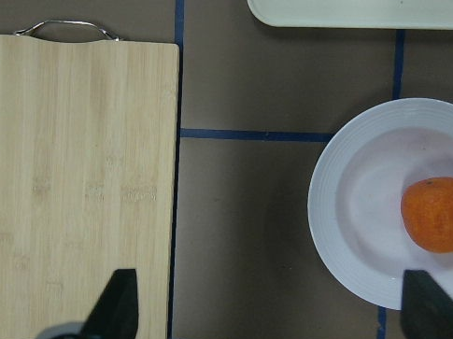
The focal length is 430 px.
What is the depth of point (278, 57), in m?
0.473
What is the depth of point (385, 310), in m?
0.489
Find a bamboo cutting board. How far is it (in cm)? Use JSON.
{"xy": [56, 191], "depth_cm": 47.0}
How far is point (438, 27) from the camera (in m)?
0.465
